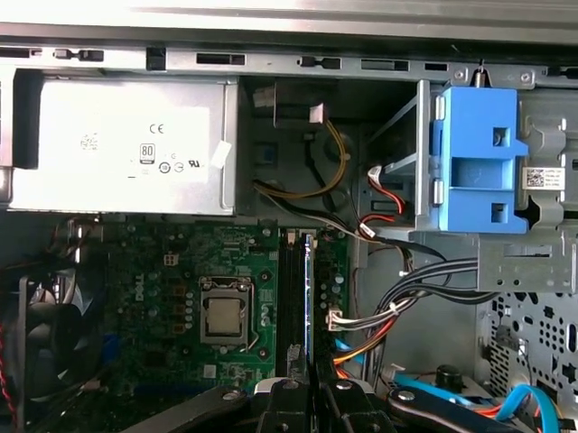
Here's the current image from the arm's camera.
[INFO] farthest of the processor socket and the silver power supply: processor socket
[INFO] the silver power supply tip-to-tip length (centimeters): 11
[INFO] the blue drive-bay clip @ (479, 158) / the processor socket @ (223, 316) distance (centimeters): 26
